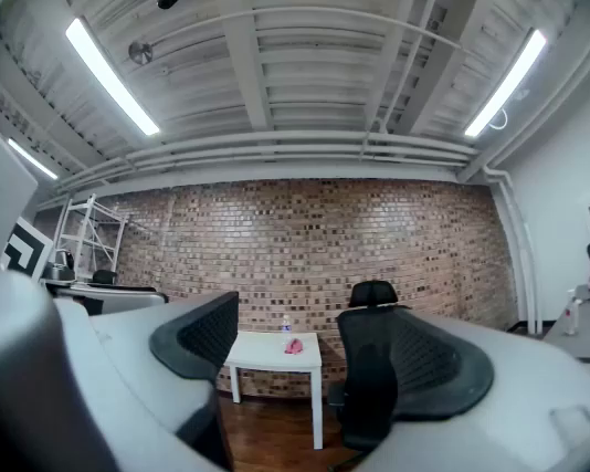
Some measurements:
white table position in the image:
(276, 354)
